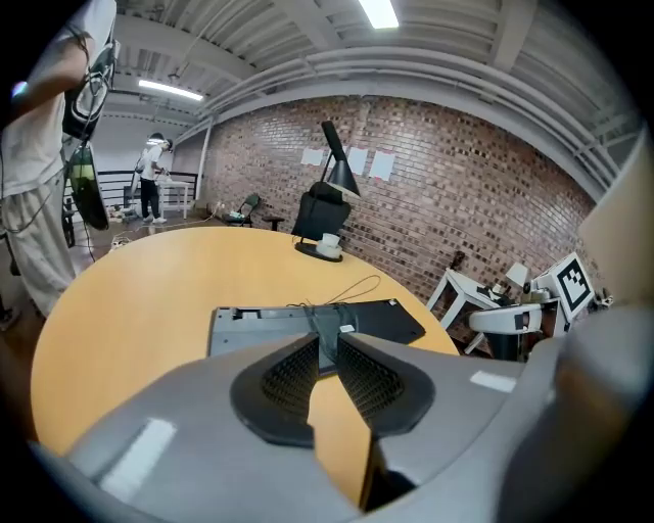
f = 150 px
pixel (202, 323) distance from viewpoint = 20cm
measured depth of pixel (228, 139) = 251cm
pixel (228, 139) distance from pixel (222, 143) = 29cm
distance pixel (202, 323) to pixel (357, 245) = 165cm
